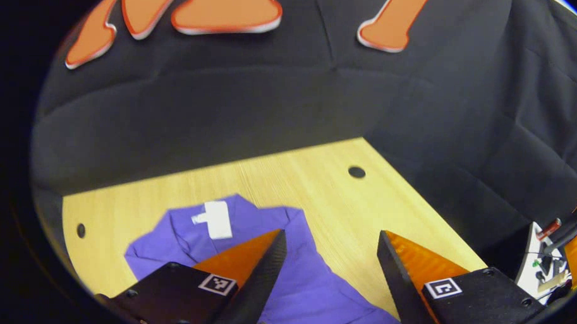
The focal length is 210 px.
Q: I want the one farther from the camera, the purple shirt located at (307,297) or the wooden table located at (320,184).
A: The wooden table is the farther one.
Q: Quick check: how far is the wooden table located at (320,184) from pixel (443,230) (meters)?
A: Approximately 0.370m.
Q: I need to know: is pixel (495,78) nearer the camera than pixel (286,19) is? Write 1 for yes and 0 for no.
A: 0
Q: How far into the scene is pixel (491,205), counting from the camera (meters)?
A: 0.576m.
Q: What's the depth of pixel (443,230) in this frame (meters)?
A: Its depth is about 0.382m.
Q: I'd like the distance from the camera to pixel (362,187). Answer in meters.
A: Maybe 0.517m.
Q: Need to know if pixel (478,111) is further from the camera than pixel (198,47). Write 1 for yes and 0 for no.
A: 1
